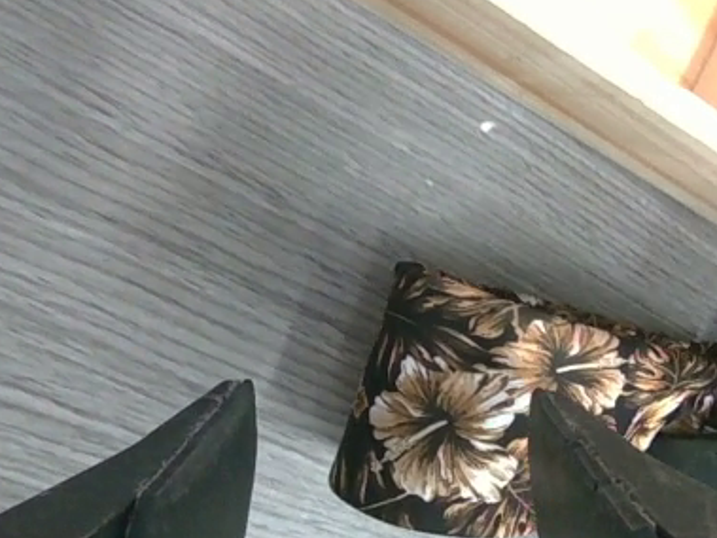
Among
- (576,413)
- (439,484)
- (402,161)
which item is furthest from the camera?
(402,161)

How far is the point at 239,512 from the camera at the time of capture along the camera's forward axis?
13.7cm

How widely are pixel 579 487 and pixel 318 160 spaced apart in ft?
0.32

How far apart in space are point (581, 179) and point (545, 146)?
0.042 feet

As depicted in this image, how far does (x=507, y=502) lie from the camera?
160mm

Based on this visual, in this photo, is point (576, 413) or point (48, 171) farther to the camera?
point (48, 171)

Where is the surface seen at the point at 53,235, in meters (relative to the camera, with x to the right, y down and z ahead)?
(-0.060, -0.006, 0.165)

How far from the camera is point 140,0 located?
16.2 cm

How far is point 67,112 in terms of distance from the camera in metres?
0.16

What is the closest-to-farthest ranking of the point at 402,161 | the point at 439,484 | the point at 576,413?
the point at 576,413 → the point at 439,484 → the point at 402,161

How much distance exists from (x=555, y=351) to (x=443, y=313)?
2.4 cm

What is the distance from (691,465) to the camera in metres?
0.19

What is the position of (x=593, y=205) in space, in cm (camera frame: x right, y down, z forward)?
(5.8, -1.6, 20.0)

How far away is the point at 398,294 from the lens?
173mm

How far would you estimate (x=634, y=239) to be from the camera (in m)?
0.20

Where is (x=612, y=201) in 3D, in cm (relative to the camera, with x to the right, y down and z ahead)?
(6.3, -1.7, 20.1)

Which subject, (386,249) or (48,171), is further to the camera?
(386,249)

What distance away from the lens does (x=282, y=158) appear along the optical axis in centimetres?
17.5

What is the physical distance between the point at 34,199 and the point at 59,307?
0.072ft

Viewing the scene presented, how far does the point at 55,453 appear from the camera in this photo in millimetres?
174

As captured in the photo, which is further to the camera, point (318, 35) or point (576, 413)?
point (318, 35)

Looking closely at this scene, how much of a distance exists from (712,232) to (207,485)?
0.16 m

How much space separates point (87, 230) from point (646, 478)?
11.9cm
